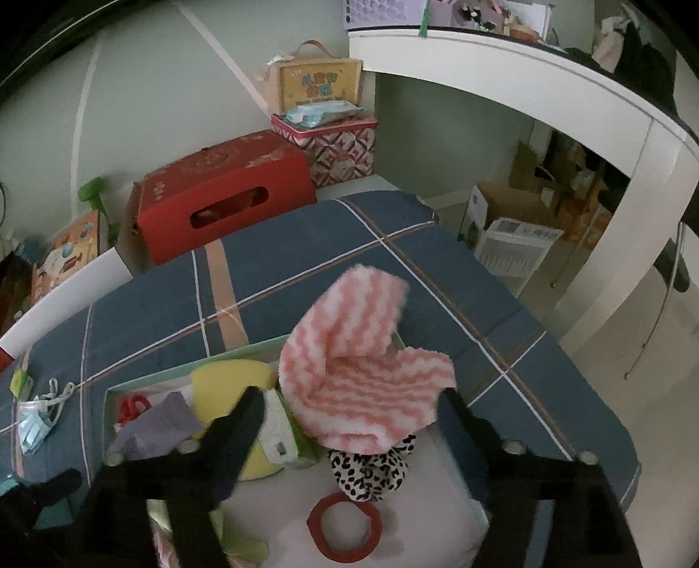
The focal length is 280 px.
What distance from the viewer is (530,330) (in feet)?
0.87

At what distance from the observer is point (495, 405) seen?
210 mm

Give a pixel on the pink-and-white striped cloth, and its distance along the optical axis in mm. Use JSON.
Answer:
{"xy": [366, 371], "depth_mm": 208}

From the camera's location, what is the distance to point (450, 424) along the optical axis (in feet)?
0.27

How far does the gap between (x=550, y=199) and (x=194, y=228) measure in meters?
1.58

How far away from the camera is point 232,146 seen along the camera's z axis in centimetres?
55.5

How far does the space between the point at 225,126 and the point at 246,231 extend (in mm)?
398

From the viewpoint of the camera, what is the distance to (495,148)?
3.694 ft

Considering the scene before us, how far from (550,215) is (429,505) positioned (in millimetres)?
636

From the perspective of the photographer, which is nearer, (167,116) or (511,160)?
(167,116)

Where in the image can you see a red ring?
(346, 527)

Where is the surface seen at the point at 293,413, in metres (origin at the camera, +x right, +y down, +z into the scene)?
(-0.036, 0.081, 0.161)

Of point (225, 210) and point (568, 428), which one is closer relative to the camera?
point (568, 428)

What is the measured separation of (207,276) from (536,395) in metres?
0.40

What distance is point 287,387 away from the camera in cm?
17.4

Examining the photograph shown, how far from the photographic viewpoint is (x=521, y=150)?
116.8 centimetres

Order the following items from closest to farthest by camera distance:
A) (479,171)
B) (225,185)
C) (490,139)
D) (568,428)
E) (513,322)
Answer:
(568,428), (513,322), (225,185), (490,139), (479,171)

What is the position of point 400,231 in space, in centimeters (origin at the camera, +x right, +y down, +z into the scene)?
(6.9, -7.2, 37.3)

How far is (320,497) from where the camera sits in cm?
16.7
